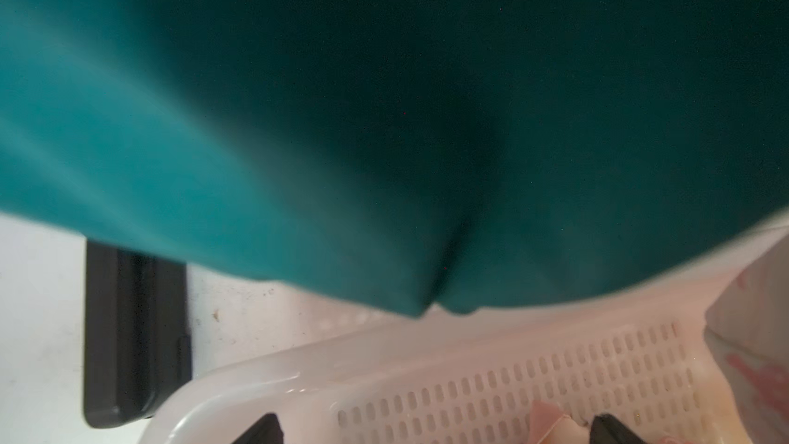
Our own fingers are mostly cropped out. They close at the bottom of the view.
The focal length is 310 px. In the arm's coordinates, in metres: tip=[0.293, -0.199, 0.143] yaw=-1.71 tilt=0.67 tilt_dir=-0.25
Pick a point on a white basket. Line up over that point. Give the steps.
White basket: at (401, 405)
Where the gripper would land: (416, 371)
Offset right in the image: about -0.010 m
Offset up in the image: about -0.020 m
Image right, in the arm's axes = (cos(yaw), sin(yaw)) = (cos(-1.71), sin(-1.71)) = (-0.139, -0.990)
Image up, in the arm's axes = (-sin(yaw), cos(yaw)) = (0.990, -0.139)
Move = offset right * image right + offset up * image up = -0.010 * (-0.139, -0.990) + (-0.020) * (0.990, -0.139) = (-0.018, 0.013) m
New position = tip + move = (0.293, -0.199) + (-0.018, 0.013) = (0.275, -0.186) m
Length of the move = sqrt((-0.018)^2 + 0.013^2) = 0.022 m
Lined up before the move (within 0.02 m)? 0.022 >= 0.02, so no
